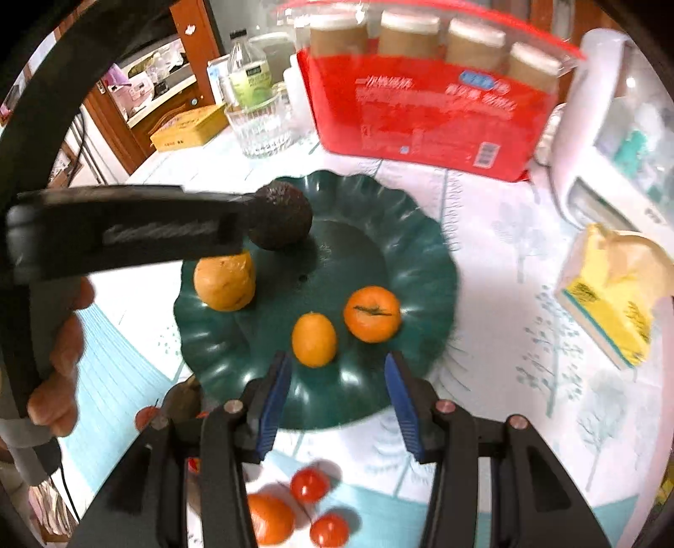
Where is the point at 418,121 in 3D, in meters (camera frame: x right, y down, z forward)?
(0.092, -0.193, 0.238)

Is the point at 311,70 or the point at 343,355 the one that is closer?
the point at 343,355

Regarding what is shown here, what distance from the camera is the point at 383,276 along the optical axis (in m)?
0.210

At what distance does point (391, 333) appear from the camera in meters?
0.172

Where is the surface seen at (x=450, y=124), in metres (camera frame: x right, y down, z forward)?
(0.128, -0.189, 0.228)

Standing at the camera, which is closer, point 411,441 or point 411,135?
point 411,441

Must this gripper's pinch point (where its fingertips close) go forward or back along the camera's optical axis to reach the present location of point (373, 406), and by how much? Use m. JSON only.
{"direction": "forward", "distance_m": 0.023}

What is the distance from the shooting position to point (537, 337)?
0.174 metres

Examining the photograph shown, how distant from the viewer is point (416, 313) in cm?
17.9

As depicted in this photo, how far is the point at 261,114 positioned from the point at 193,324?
294 mm

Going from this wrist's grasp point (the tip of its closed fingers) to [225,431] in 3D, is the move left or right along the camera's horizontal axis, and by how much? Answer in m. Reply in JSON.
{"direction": "left", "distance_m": 0.036}

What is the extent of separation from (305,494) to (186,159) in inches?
20.44

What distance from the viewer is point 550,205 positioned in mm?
240

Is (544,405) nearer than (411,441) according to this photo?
No

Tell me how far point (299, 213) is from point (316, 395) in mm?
143

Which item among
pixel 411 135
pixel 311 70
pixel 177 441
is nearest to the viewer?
pixel 177 441

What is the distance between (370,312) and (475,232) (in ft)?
0.496

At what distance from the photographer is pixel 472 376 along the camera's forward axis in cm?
17.1

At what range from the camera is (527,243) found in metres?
0.218

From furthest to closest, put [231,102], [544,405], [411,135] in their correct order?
[231,102]
[411,135]
[544,405]

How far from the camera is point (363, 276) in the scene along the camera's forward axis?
213 mm

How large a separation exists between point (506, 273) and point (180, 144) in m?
0.600

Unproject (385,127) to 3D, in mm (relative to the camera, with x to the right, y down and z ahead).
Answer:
(56, -194, 258)

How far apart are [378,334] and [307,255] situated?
0.100 meters

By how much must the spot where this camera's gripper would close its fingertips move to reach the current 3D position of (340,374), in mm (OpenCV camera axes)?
(0, 21, 39)

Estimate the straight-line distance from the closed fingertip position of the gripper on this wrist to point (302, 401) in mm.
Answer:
53

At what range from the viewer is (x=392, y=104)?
226 millimetres
